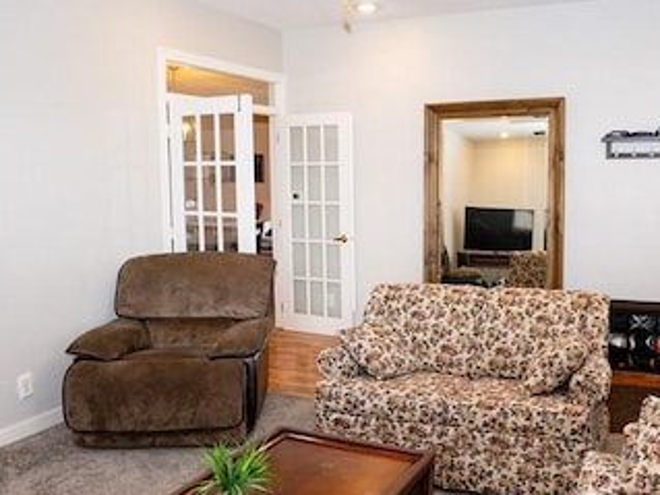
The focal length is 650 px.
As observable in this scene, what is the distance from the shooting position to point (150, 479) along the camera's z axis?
3405 mm

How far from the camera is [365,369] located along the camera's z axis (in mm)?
3353

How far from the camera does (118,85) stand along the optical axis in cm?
453

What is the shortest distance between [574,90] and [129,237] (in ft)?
11.4

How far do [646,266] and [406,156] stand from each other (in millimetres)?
2184

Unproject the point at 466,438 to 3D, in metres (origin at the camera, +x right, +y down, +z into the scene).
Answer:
(0.64, 0.87, 2.94)

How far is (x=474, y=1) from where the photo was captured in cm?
485

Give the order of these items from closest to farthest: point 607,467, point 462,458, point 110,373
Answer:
point 607,467
point 462,458
point 110,373

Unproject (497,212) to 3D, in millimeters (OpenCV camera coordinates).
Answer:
(1431, -299, 5371)

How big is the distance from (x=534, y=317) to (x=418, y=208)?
241cm

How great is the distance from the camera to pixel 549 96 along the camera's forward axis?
4997 mm

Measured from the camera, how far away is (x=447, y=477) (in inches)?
118

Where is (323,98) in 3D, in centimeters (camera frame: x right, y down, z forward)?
(-3, -136, 599)

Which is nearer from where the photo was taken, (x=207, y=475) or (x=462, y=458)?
(x=207, y=475)

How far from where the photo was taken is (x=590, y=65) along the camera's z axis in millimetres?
4833

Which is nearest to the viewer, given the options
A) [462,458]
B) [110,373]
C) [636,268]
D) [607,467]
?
[607,467]

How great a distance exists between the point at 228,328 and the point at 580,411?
2.25m

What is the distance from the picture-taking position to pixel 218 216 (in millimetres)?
5145

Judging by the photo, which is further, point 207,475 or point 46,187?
point 46,187

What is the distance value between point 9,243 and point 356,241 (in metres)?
2.88

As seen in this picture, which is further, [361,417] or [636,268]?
[636,268]

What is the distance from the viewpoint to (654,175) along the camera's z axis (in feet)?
15.3

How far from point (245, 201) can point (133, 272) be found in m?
1.06
